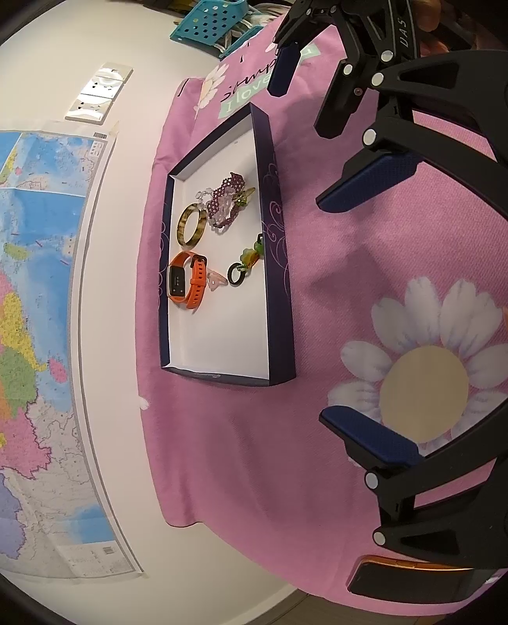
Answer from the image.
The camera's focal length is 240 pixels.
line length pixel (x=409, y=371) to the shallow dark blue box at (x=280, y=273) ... 118 millimeters
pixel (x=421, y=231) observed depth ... 119 millimeters
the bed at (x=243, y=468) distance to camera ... 221 millimeters
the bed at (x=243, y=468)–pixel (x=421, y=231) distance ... 271 millimeters
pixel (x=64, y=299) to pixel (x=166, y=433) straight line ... 261 millimeters
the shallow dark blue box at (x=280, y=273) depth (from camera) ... 184 millimeters
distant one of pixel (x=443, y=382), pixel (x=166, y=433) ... pixel (x=166, y=433)
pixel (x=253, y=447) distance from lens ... 213 millimeters
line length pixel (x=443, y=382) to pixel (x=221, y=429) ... 228 millimeters
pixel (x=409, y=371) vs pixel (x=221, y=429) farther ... pixel (x=221, y=429)
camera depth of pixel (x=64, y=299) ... 275 millimeters
